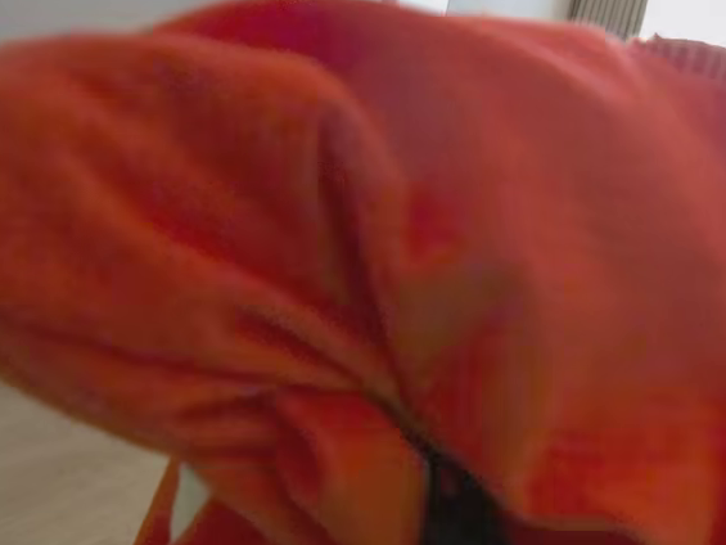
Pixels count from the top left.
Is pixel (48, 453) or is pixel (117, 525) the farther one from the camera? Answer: Pixel (48, 453).
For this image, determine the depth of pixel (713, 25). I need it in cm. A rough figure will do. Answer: Roughly 325 cm.
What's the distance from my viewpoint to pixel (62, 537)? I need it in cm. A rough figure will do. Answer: Roughly 87 cm.
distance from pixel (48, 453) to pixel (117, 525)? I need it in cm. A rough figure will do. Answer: Roughly 23 cm.
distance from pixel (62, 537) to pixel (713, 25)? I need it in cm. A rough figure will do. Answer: Roughly 364 cm.
